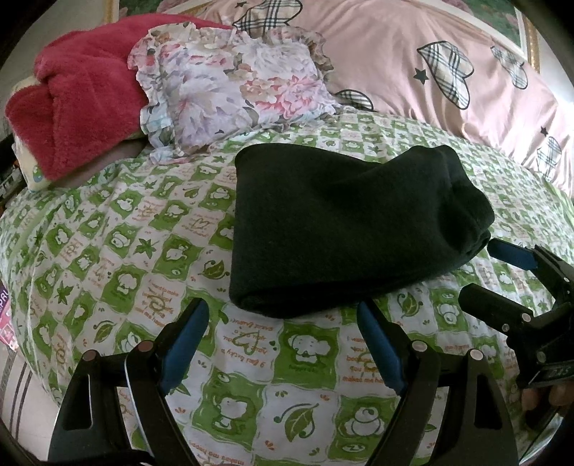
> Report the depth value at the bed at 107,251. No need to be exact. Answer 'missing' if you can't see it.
The bed at 107,251 sits about 18 cm away.
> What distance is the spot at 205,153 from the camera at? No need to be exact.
The depth is 34 cm.
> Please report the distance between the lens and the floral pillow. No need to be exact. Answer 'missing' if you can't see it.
The depth is 32 cm.
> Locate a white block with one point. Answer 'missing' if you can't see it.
missing
